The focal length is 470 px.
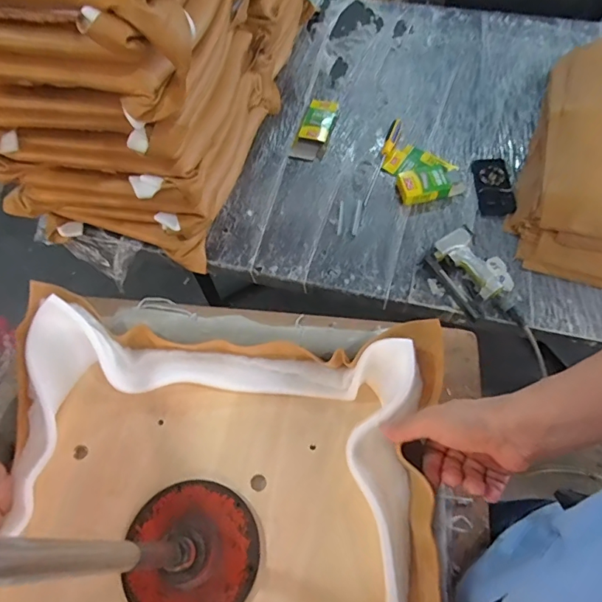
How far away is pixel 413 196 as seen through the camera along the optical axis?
3.646ft

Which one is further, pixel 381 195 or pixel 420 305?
pixel 381 195

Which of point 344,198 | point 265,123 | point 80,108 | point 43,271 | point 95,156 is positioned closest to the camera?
point 80,108

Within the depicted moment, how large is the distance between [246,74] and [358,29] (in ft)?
1.618

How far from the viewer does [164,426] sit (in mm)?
578

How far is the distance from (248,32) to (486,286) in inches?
30.98

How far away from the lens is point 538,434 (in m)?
0.404

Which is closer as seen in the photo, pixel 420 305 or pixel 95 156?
pixel 95 156

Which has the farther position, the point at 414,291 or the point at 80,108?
the point at 414,291

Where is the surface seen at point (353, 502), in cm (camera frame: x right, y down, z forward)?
(5.9, 22.6, 52.6)

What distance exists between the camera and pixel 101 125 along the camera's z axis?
82.1cm

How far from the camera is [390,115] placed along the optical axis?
124.8 cm

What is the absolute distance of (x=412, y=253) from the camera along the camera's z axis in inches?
41.97

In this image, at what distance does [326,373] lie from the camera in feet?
1.918

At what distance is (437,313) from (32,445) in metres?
0.791

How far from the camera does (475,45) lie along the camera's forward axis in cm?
136.0

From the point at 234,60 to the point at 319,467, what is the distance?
35.62 inches

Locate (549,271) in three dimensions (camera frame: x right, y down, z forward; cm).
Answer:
(55.4, -6.5, 104.7)

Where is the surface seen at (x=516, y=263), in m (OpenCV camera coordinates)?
(0.476, -0.082, 1.036)

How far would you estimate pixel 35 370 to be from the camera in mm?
545

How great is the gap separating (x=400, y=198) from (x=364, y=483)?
0.790 metres

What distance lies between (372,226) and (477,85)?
55.5 centimetres

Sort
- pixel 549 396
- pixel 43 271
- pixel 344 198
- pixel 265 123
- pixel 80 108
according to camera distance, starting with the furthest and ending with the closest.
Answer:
pixel 43 271, pixel 265 123, pixel 344 198, pixel 80 108, pixel 549 396
